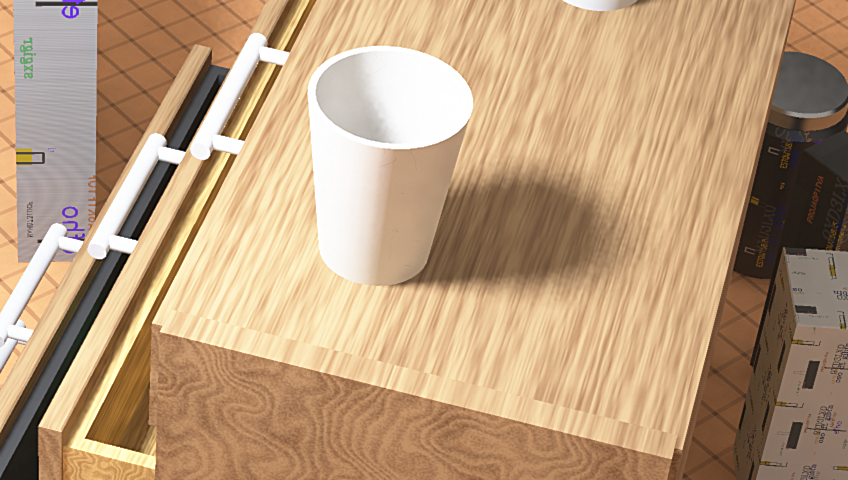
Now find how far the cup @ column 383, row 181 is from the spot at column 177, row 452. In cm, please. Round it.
Approximately 17 cm

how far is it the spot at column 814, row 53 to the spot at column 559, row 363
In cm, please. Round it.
Approximately 89 cm

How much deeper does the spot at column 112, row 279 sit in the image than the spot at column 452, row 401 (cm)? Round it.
Approximately 35 cm

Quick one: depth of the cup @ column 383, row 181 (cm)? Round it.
Approximately 112 cm

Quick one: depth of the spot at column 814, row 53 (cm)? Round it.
Approximately 197 cm

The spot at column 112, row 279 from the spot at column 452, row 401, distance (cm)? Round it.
Approximately 41 cm

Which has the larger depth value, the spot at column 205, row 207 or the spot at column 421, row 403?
The spot at column 205, row 207

